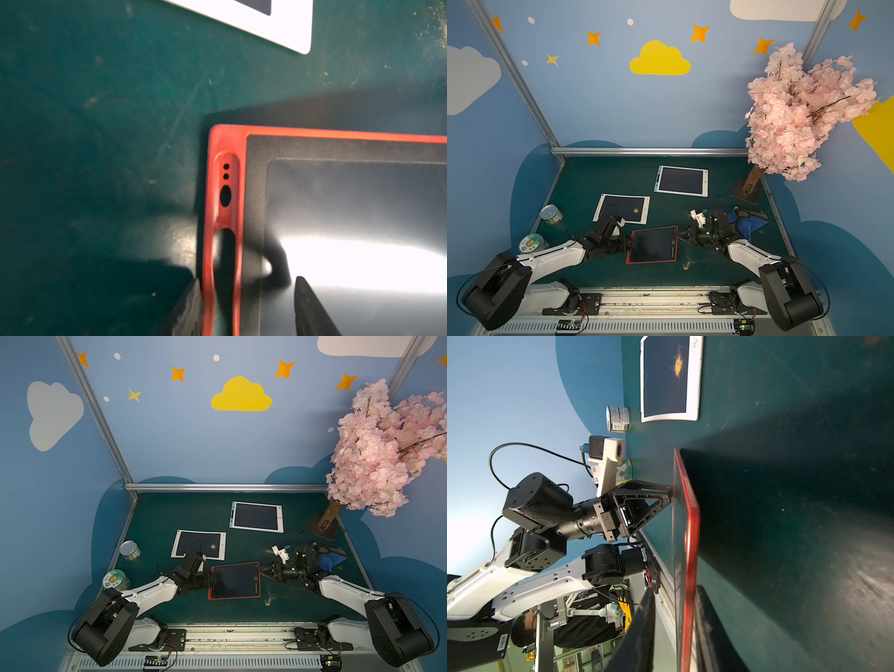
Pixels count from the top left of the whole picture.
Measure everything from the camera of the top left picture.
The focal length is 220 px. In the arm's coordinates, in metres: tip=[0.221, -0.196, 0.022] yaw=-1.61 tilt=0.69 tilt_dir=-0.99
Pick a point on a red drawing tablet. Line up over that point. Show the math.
Red drawing tablet: at (415, 201)
Going straight down, the gripper lands at: (248, 280)
Gap right in the image: about 0.082 m
Gap up in the image: about 0.026 m
Image right, in the arm's axes = (cos(yaw), sin(yaw)) = (cos(-1.61), sin(-1.61)) = (-0.039, -0.999)
Image up, in the arm's axes = (-sin(yaw), cos(yaw)) = (0.999, -0.039)
Move = gap right * image right + gap up * image up = 0.082 * (-0.039, -0.999) + 0.026 * (0.999, -0.039) = (0.023, -0.083) m
New position = tip + move = (0.221, -0.196) + (0.023, -0.083) = (0.244, -0.279) m
Length of the move = sqrt(0.023^2 + (-0.083)^2) = 0.086 m
Lined up before moving (within 0.02 m)? 0.086 >= 0.02, so no
